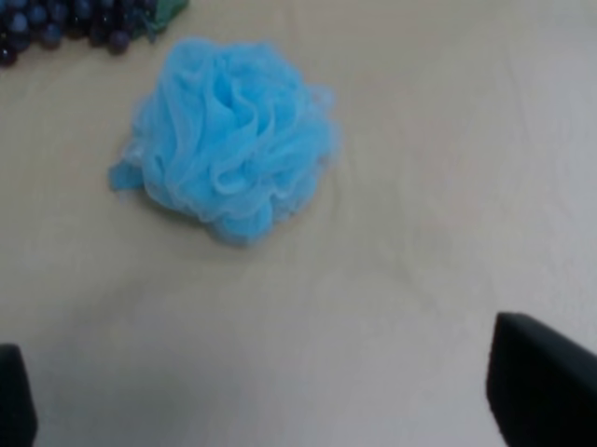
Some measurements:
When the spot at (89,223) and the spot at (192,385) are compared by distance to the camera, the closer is the spot at (192,385).
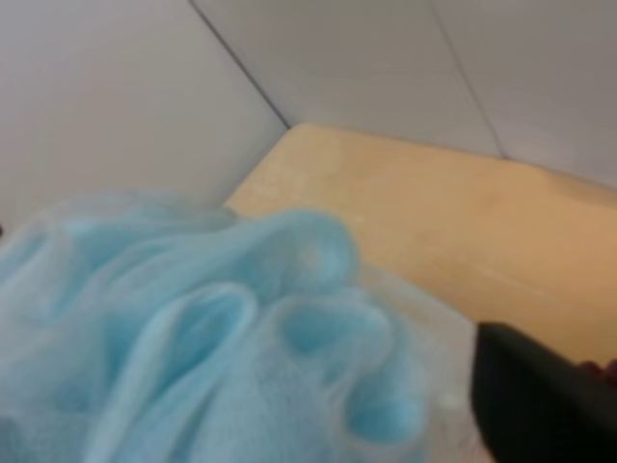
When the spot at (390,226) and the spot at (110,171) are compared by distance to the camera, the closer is the spot at (390,226).
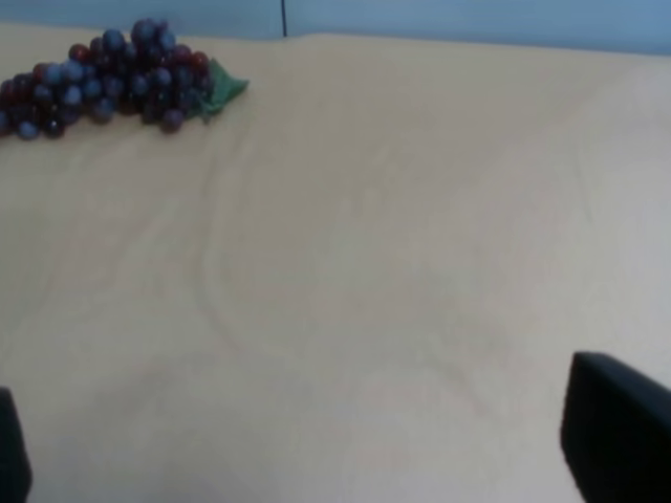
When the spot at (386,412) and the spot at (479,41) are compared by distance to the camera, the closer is the spot at (386,412).
